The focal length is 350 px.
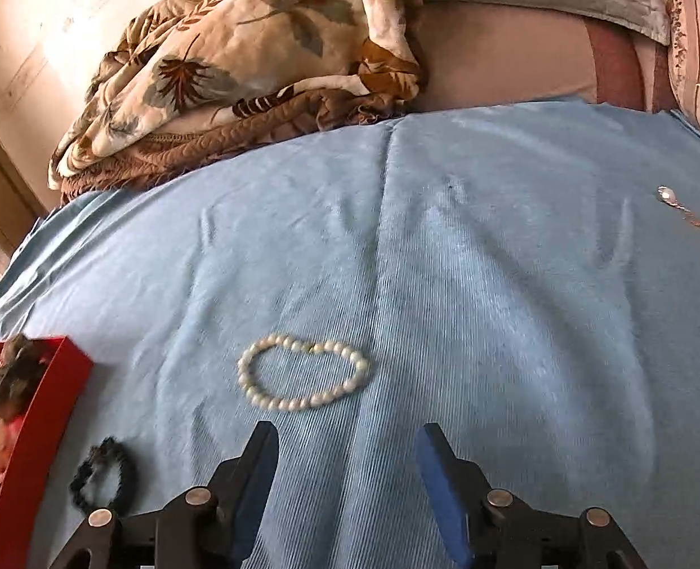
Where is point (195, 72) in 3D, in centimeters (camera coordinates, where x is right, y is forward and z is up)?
(-19.5, 35.7, 28.6)

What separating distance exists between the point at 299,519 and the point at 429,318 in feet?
0.37

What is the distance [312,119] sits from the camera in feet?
1.39

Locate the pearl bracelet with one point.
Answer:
[302, 372]

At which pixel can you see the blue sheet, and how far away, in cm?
[466,289], 17.8 cm

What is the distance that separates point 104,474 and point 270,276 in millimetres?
172

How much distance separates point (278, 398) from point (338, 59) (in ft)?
1.35

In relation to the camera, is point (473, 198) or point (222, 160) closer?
point (473, 198)

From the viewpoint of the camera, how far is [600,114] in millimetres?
305

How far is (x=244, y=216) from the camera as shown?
0.30 meters

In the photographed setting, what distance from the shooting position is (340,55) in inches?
14.70

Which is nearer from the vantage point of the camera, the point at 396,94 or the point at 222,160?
the point at 396,94

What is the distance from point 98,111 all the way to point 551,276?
739 mm

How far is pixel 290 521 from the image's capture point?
116 mm

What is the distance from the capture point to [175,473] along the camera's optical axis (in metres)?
0.14

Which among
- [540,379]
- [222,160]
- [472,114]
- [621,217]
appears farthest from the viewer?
[222,160]

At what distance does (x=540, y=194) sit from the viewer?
219 millimetres

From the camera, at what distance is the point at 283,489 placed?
12.7 centimetres

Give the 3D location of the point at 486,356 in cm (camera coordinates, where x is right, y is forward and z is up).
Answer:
(6.3, 14.8, -3.1)
